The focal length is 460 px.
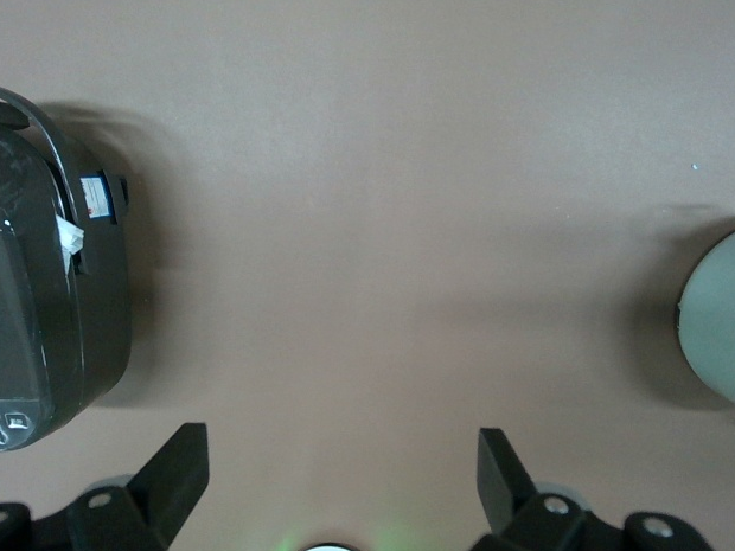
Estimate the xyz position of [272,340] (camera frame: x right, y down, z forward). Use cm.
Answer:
(-13.2, 9.0, 63.8)

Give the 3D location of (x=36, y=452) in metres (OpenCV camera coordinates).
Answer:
(-0.506, 0.270, 0.699)

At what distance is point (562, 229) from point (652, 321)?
0.18 m

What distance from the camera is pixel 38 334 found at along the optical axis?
1.485 feet

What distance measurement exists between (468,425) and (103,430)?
54.1 cm

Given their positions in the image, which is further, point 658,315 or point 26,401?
point 658,315

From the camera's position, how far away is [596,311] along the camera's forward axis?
1.972 ft

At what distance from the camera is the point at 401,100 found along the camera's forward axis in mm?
559

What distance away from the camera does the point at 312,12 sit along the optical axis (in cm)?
54.4

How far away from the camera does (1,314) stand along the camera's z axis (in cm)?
44.2

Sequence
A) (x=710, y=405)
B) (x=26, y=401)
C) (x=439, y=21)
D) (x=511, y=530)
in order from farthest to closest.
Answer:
(x=710, y=405) > (x=439, y=21) > (x=26, y=401) > (x=511, y=530)

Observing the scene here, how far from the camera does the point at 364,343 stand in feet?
2.07

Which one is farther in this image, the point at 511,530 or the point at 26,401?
the point at 26,401

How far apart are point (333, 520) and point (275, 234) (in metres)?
0.44

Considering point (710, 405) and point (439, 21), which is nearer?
point (439, 21)

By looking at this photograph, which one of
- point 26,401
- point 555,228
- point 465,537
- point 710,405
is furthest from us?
point 465,537

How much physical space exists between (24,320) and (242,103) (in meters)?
0.34

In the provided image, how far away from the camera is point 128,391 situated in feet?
2.19

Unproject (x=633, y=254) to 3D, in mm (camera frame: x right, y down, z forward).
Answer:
(341, -27, 582)

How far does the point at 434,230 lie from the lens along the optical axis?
591mm

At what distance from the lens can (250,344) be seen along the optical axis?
0.64m

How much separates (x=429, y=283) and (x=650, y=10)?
40.7 centimetres

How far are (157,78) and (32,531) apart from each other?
0.59 m
